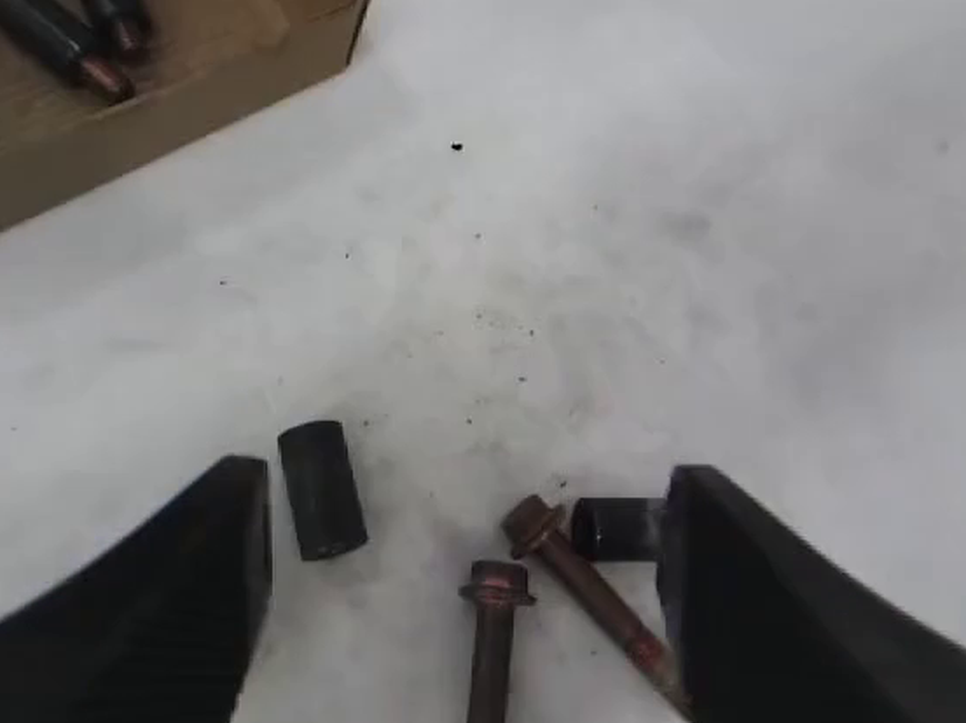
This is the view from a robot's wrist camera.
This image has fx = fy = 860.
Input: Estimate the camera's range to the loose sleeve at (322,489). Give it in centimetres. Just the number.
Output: 22.4
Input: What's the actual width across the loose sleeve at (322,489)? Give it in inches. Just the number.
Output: 0.7
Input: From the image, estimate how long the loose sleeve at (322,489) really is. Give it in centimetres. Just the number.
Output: 3.5
